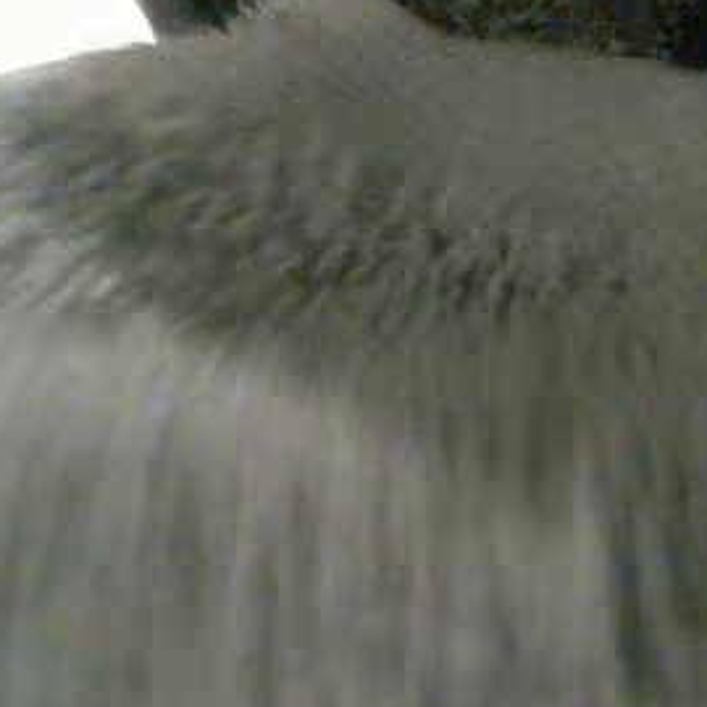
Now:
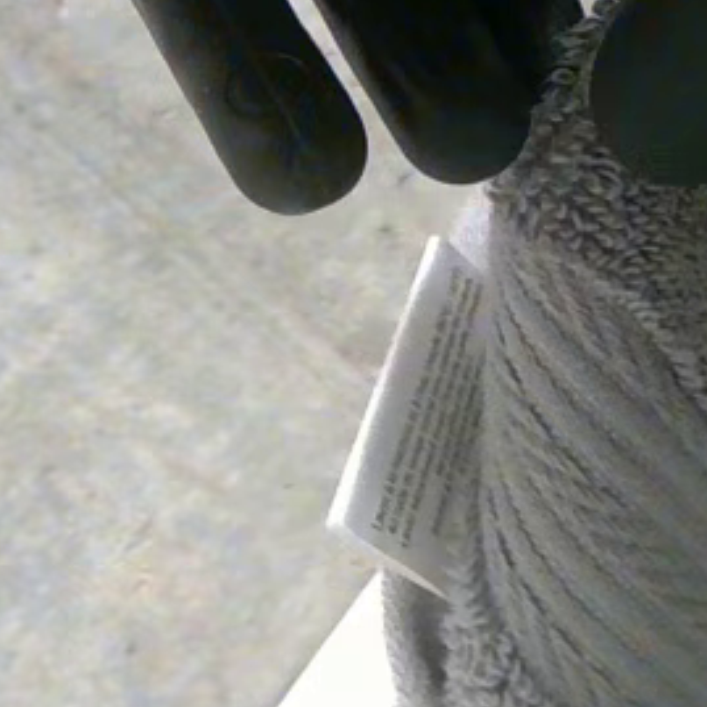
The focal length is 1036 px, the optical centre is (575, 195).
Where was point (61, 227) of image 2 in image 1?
out of view
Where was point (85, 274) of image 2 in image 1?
out of view
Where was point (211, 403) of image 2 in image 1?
out of view
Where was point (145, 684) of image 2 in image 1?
out of view
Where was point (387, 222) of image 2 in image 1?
out of view
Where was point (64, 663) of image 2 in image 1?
out of view
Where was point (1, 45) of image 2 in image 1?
out of view
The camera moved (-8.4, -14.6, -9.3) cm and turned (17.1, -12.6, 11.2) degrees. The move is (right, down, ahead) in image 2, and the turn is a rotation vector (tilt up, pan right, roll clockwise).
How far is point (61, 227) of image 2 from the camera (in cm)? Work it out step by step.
Match in image 1: out of view, so can't triangulate
Depth: about 64.6 cm
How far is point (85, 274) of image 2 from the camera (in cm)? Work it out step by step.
Match in image 1: out of view, so can't triangulate
Depth: about 64.9 cm
